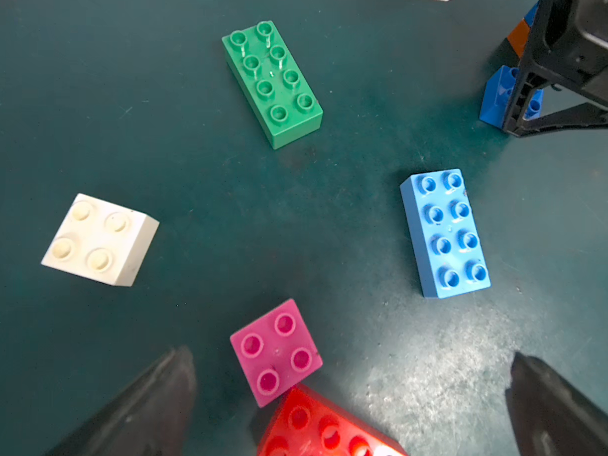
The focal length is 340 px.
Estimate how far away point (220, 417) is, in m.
0.155
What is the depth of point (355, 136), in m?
0.205
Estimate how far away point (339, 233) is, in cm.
18.7
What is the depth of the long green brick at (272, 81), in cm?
18.7
